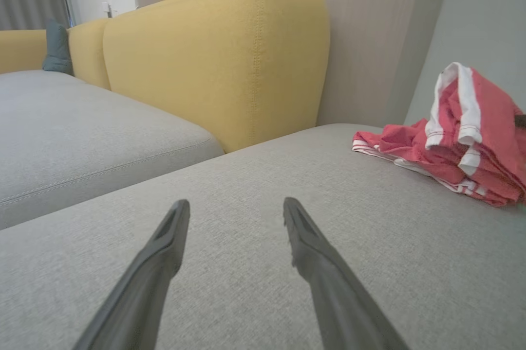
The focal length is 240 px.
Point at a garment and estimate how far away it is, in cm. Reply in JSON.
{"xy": [498, 131], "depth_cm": 23.9}
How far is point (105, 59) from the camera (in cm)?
123.1
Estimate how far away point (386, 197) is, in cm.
26.6
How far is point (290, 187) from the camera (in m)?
0.28
